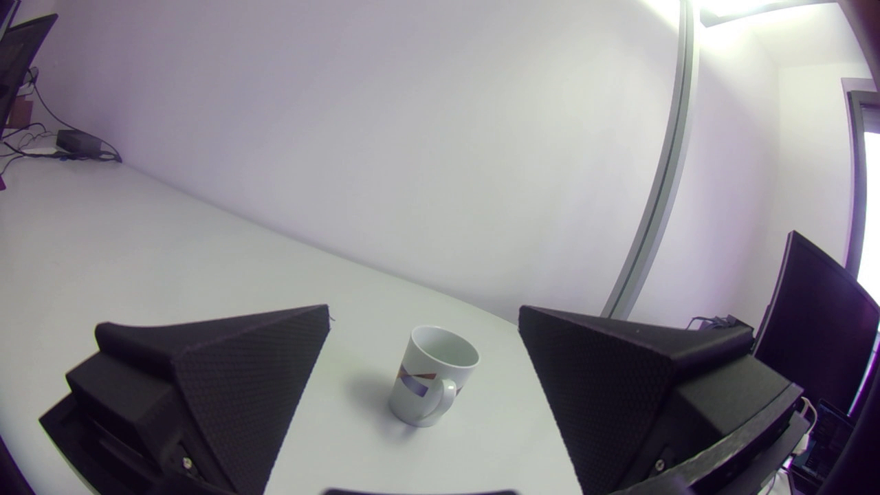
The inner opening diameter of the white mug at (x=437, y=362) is 7.6 centimeters.
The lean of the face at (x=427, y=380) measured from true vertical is 3°.
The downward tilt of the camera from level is 10°.
